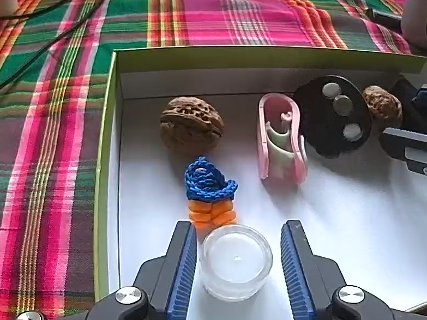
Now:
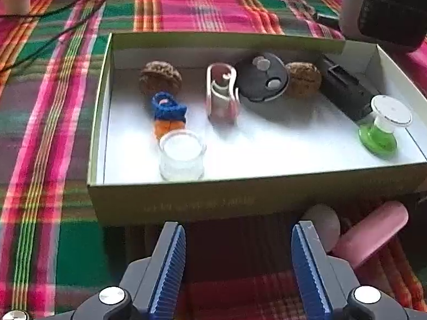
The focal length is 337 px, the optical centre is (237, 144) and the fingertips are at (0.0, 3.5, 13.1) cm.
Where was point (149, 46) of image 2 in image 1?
[171, 67]
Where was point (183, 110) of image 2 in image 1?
[232, 191]
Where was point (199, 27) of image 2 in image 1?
[235, 32]
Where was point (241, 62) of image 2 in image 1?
[301, 89]
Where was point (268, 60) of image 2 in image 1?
[341, 90]
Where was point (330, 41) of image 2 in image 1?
[404, 55]
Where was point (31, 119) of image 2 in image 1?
[12, 181]
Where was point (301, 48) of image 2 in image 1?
[374, 67]
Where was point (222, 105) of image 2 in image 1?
[281, 161]
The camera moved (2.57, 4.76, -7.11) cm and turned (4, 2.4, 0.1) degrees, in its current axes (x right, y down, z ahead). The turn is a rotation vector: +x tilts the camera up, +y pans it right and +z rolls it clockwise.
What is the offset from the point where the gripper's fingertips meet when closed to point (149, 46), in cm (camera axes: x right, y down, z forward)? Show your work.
Match in image 1: (171, 67)
Lens distortion: too large to triangulate
Depth ≈ 24.9 cm
Right of the camera ≈ -6.9 cm
Down from the camera ≈ -7.7 cm
Offset = (right, down, depth) − fingertips = (-6.9, -7.7, 24.9) − (0.0, 3.5, 13.1) = (-6.9, -11.2, 11.8) cm
Would closing now pinch that exact spot? no
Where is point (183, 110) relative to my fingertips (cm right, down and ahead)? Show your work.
Match in image 1: (232, 191)
Lens distortion: small
Corrected for the turn = (232, 191) rotated by (-4, -2.4, -0.1) degrees = (218, 215)
Shift in y = 215 − 110 = 105 px
Pixels from centre = 215 − 144 = 71 px
Depth = (focal length × move down − pixels from centre × move ahead) ÷ shift = (337 × 4.76 − 71 × (-7.11)) ÷ 105 = (1604.12 − (-504.81)) ÷ 105 = 2108.93 ÷ 105 = 20.1 cm
Right of the camera = (x − centre x) × depth ÷ focal length = (183 − 237) × 20.1 ÷ 337 = -3.2 cm
Down from the camera = (y − centre y) × depth ÷ focal length = (110 − 144) × 20.1 ÷ 337 = -2.0 cm
Offset = (right, down, depth) − fingertips = (-3.2, -2.0, 20.1) − (0.0, 3.5, 13.1) = (-3.2, -5.5, 7.0) cm
Would closing now pinch that exact spot? no
